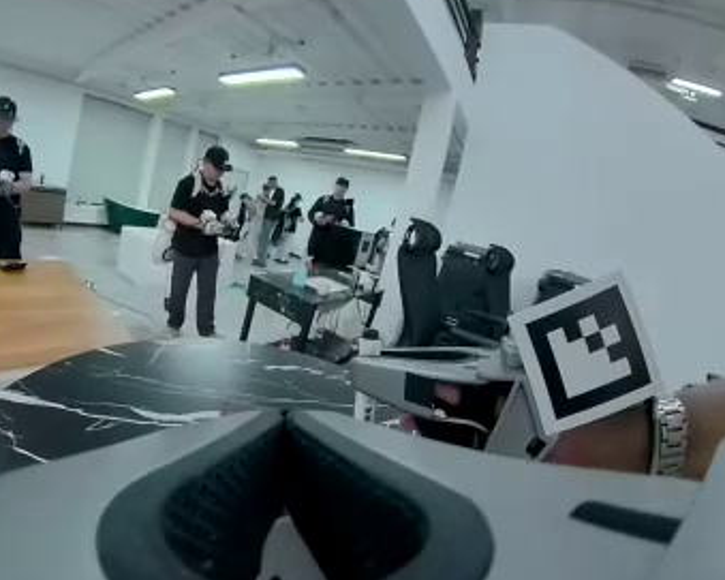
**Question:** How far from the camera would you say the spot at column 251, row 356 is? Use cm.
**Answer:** about 68 centimeters

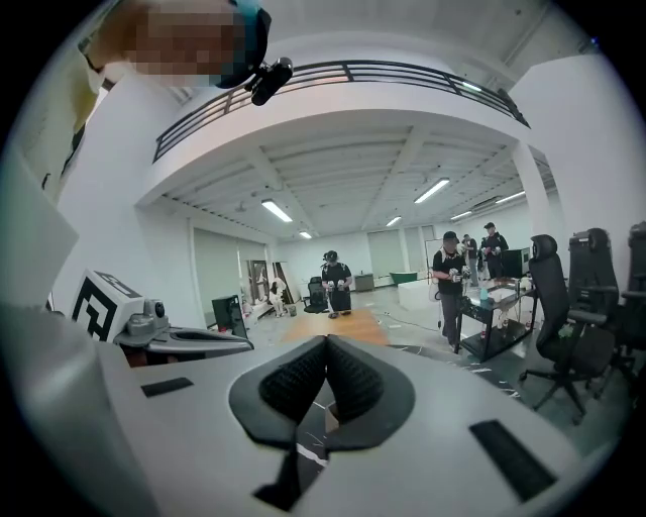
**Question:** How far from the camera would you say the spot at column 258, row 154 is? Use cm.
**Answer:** about 158 centimeters

